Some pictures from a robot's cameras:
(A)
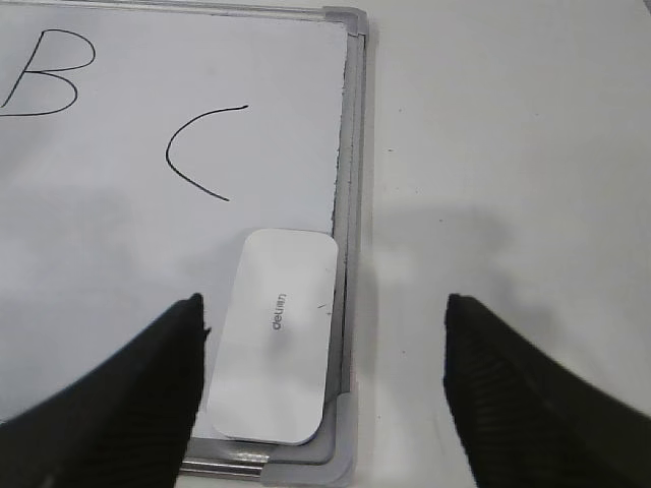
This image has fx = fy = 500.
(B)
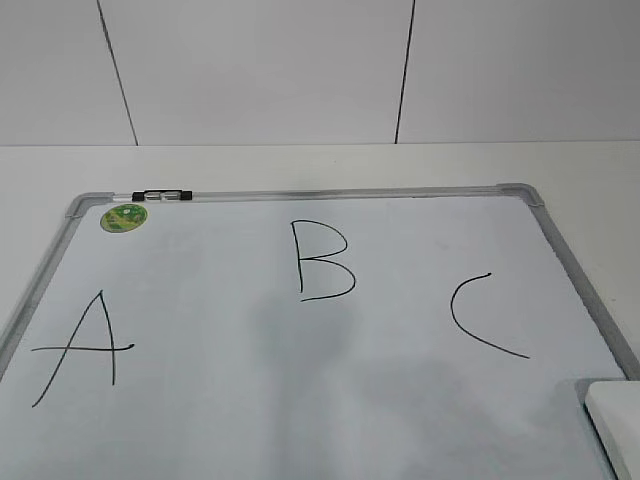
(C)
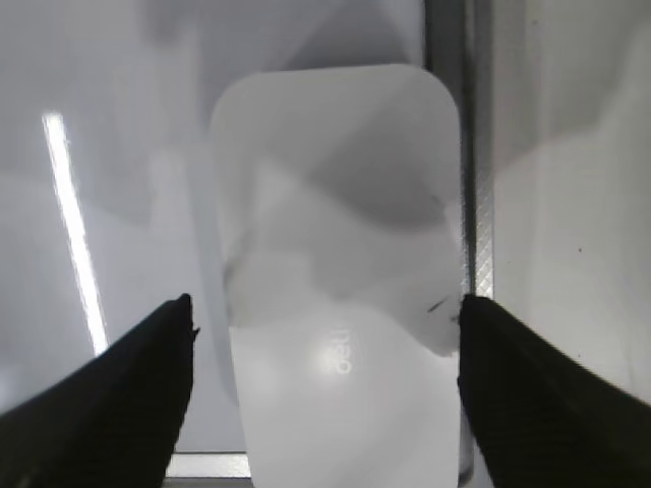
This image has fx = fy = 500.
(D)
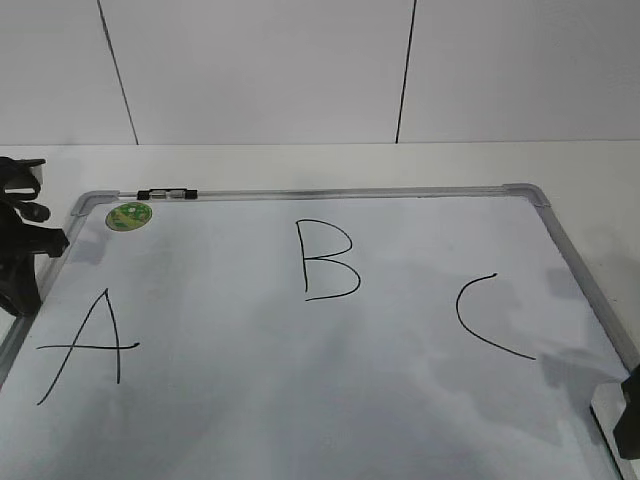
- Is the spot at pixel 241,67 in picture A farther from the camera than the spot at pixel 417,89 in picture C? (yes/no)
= yes
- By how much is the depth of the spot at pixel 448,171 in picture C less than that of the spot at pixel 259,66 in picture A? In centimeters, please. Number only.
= 36.7
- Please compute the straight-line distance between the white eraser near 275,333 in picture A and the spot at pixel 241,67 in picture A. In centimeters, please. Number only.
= 29.8
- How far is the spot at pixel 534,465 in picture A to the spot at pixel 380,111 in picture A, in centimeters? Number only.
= 41.3
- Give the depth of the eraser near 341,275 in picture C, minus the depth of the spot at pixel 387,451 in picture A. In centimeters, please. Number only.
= -16.4
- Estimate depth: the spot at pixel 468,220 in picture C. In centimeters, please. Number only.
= 15.7
